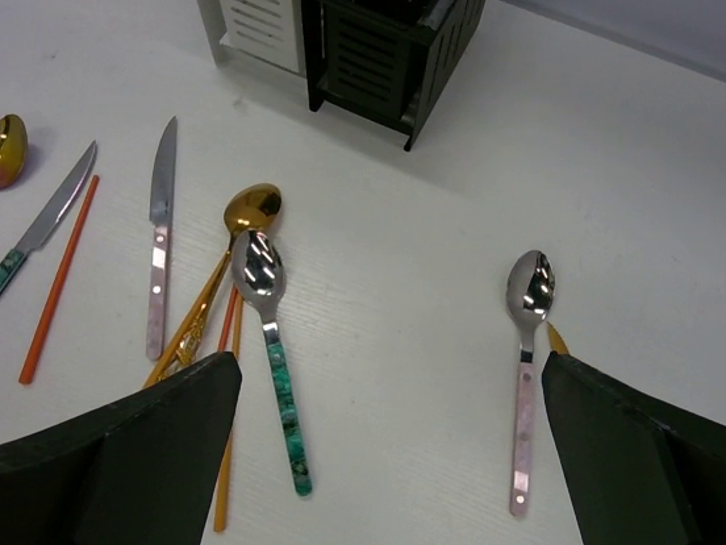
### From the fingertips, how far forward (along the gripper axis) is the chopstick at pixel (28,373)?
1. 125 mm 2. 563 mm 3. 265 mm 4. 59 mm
1

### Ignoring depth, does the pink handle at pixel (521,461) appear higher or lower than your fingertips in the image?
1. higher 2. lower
2

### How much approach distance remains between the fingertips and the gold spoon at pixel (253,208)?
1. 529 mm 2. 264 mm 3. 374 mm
2

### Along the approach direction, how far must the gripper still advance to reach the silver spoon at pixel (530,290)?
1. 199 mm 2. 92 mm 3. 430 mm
1

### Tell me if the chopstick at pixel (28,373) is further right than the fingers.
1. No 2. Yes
1

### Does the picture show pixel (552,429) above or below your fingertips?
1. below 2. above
1

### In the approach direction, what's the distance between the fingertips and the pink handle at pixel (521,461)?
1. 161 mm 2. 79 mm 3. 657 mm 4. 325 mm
2

